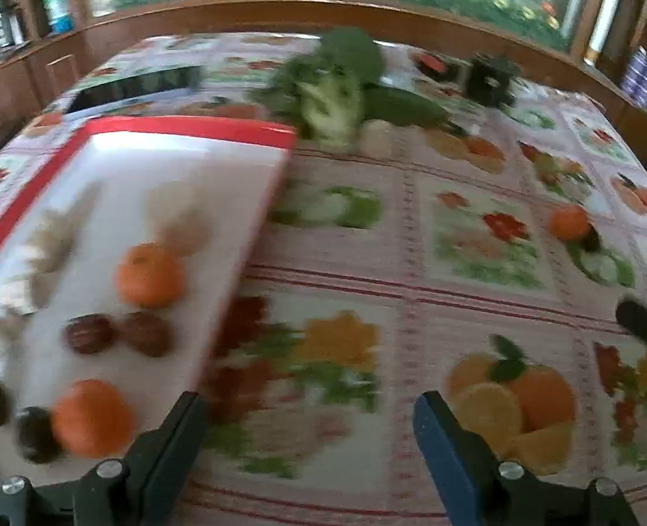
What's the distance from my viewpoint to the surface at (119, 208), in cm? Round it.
23
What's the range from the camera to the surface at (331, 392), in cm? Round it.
16
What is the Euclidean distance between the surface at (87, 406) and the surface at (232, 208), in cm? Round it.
15
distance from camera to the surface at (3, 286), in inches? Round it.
6
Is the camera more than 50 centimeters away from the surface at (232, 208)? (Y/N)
N
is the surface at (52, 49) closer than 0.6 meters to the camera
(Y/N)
N
